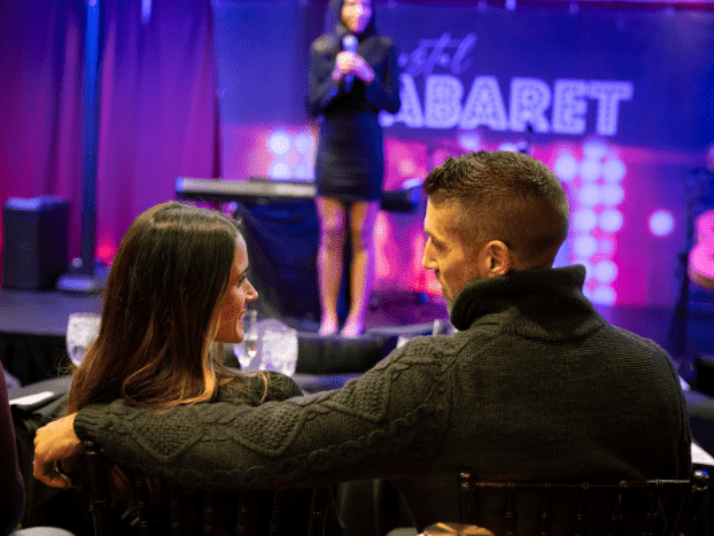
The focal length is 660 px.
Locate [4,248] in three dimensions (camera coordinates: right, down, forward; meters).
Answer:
(-2.46, -0.14, 4.56)

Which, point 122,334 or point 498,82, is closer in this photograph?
point 122,334

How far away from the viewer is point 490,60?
18.8 ft

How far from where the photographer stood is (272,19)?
5.70 metres

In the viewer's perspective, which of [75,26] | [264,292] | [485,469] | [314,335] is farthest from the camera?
[75,26]

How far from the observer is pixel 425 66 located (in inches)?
226

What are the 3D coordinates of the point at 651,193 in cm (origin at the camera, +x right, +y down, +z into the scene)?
(257, -65, 581)

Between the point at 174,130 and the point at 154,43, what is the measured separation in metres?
0.73

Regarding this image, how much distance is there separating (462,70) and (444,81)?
0.19 meters

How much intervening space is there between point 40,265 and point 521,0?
445 cm

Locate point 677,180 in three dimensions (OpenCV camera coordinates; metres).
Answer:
(2.76, -0.76, 5.76)

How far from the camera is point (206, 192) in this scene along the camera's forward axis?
4.11 metres

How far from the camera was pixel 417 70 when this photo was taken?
5.74 m

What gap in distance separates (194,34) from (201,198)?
2088 millimetres

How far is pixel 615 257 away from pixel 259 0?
12.6 feet

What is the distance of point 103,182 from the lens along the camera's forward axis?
5506mm

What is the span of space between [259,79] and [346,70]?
2.99 meters

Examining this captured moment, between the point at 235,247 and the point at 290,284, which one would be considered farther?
the point at 290,284

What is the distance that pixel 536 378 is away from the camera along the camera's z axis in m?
0.89

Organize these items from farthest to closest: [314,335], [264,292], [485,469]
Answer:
[264,292] > [314,335] > [485,469]

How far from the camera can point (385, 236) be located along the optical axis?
5.91 metres

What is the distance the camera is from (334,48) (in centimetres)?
322

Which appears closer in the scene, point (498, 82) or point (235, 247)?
point (235, 247)
